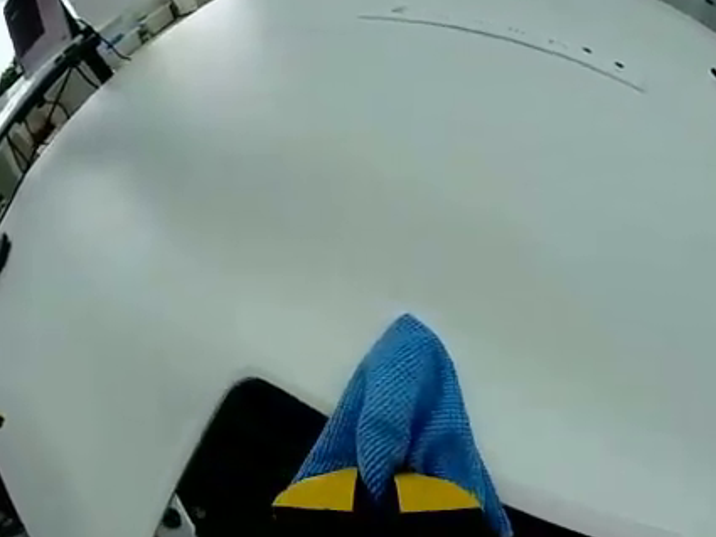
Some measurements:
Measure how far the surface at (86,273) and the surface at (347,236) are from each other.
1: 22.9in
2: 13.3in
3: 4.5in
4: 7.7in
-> 4
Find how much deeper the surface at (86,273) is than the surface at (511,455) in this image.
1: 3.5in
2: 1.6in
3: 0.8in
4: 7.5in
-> 1
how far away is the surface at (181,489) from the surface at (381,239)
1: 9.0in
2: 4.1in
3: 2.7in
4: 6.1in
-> 4
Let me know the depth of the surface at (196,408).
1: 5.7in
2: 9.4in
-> 1
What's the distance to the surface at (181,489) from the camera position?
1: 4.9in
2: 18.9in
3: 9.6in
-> 1
